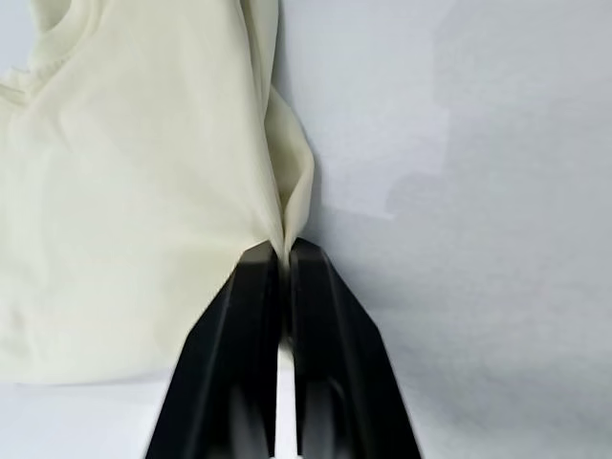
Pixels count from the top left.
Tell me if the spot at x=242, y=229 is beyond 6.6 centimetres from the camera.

yes

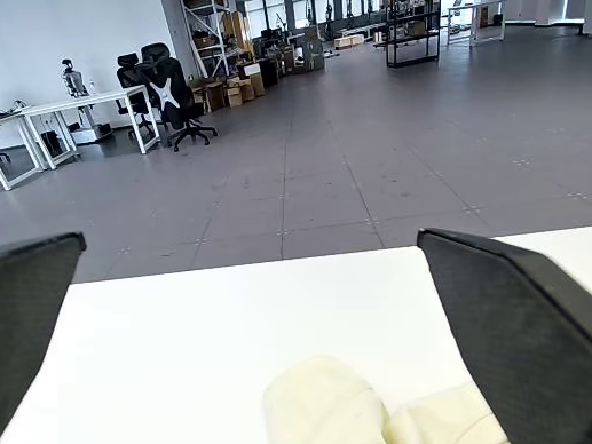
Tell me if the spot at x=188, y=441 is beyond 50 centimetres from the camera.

no

